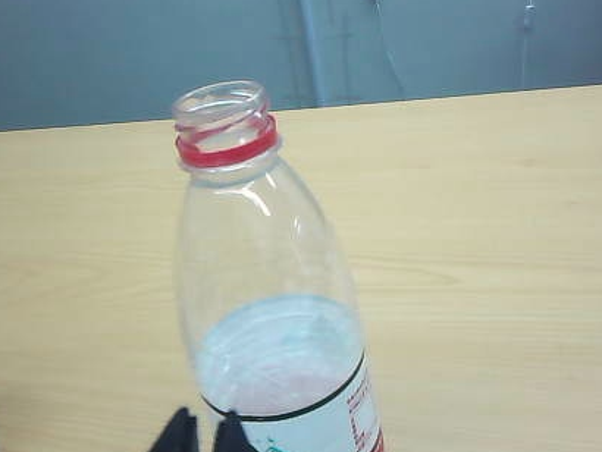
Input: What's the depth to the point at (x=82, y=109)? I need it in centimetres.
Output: I'd say 231 cm.
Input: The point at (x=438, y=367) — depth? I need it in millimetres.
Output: Around 408 mm.
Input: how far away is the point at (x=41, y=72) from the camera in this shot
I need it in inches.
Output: Roughly 89 in.
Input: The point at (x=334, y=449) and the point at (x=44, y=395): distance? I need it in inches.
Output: roughly 11 in
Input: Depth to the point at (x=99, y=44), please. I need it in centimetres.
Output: It's 216 cm away.
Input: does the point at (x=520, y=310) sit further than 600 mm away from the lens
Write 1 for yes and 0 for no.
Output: 0
